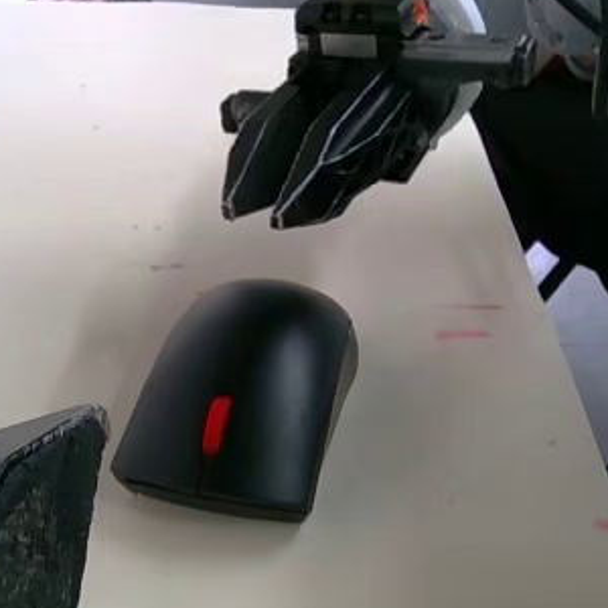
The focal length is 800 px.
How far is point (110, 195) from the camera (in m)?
0.392
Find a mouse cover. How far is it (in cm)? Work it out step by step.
Position in the image: (262, 349)
Edge pixels: (153, 367), (334, 426)
Apparent size = √((334 − 153)² + (426 − 367)²) = 190 px
True size ≈ 5.9 cm
Depth = focal length × true size / apparent size = 800 × 5.9 / 190 = 24.8 cm
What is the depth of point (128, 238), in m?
0.359
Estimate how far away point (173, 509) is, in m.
0.234
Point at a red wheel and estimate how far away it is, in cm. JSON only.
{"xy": [215, 422], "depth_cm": 22.2}
